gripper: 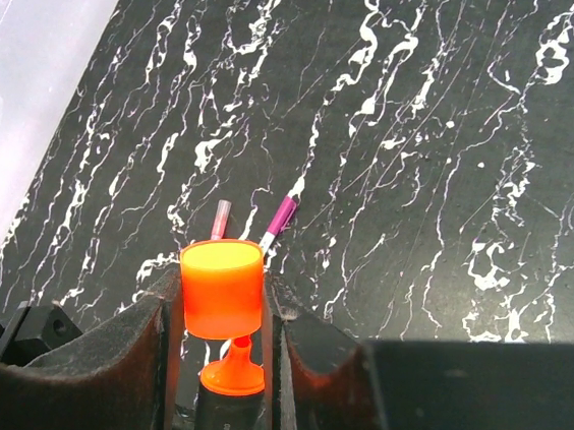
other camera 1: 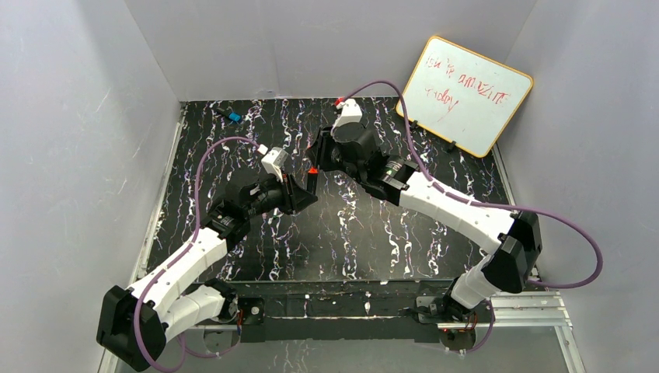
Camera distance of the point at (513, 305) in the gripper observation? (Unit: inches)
From the lens, the point at (513, 305) in the gripper observation is about 14.4 inches away.

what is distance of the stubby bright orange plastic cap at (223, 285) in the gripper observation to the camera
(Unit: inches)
In camera coordinates, the stubby bright orange plastic cap at (223, 285) in the gripper observation has a depth of 5.3 inches.

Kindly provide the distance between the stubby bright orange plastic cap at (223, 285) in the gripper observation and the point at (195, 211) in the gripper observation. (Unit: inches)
distance from the stubby bright orange plastic cap at (223, 285) in the gripper observation to the point at (195, 211) in the gripper observation is roughly 14.3 inches

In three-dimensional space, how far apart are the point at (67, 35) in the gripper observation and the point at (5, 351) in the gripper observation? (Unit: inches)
Between the point at (67, 35) in the gripper observation and the point at (5, 351) in the gripper observation, the distance is 23.4 inches.

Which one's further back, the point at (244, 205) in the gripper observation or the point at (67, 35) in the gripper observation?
For the point at (244, 205) in the gripper observation versus the point at (67, 35) in the gripper observation, the deeper object is the point at (67, 35) in the gripper observation.

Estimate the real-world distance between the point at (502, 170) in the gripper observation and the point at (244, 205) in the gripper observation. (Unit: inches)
Measured point to point, the point at (502, 170) in the gripper observation and the point at (244, 205) in the gripper observation are 9.5 inches apart.

